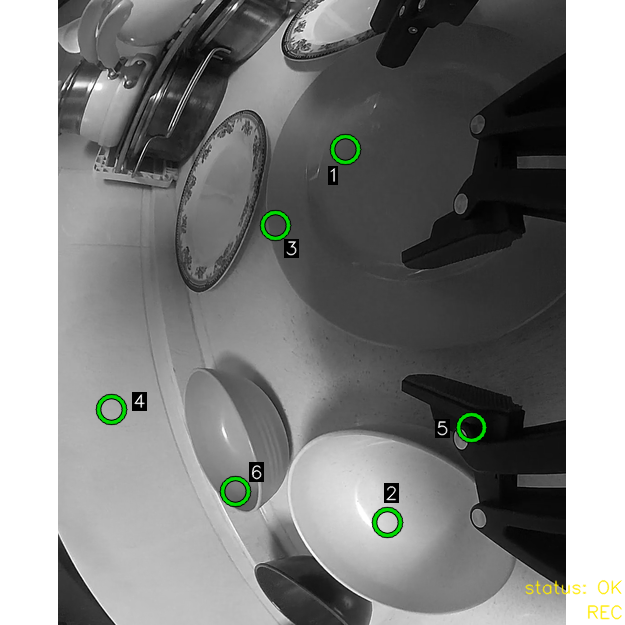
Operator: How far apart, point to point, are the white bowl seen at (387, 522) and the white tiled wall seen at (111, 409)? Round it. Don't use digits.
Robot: twenty-eight centimetres
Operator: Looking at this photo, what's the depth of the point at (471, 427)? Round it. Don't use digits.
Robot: seven centimetres
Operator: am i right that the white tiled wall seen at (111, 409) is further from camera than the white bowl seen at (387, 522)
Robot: yes
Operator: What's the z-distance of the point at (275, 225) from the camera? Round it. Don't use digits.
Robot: eighteen centimetres
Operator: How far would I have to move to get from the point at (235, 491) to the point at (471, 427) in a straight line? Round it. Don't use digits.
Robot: twenty-two centimetres
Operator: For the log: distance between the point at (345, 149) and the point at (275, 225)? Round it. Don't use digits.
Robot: seven centimetres
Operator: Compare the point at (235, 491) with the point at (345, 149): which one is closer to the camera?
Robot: the point at (345, 149)
